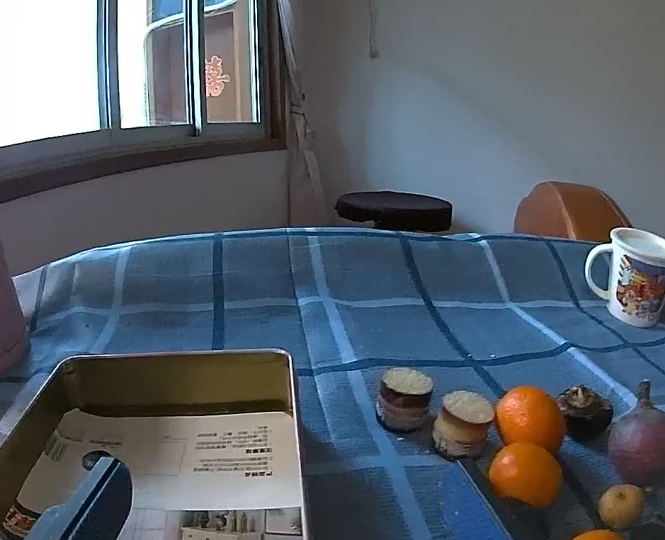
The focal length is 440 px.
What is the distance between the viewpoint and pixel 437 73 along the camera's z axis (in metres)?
2.375

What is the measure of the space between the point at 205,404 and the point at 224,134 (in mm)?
1998

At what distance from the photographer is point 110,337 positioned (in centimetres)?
34.9

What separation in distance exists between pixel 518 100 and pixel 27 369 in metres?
2.624

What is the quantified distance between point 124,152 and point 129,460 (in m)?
1.404

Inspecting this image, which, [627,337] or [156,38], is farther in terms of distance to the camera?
[156,38]

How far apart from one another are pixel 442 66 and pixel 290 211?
1.297 meters

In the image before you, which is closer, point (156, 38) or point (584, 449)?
point (584, 449)

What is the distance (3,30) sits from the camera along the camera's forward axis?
85.9 centimetres

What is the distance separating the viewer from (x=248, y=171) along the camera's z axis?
2163 millimetres

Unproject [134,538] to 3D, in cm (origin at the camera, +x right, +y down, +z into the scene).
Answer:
(-9.2, 12.4, 16.1)

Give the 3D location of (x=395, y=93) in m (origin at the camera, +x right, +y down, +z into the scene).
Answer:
(0.400, -1.090, 2.500)

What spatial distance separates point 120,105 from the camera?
1.360 metres

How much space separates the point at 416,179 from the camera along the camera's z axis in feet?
8.619

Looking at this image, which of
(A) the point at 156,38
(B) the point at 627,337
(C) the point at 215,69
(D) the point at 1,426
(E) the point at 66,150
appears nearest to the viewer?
(D) the point at 1,426

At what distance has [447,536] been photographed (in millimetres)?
173

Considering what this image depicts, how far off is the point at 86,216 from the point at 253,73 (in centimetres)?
143.9

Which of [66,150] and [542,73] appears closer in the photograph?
[66,150]

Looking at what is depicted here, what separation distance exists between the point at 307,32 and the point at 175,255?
8.423ft

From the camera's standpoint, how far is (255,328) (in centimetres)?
37.9

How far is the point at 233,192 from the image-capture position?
205.5 centimetres

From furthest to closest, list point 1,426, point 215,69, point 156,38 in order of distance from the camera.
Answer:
point 215,69 > point 156,38 > point 1,426

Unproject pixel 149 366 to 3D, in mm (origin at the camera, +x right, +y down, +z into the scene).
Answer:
(-113, 58, 247)
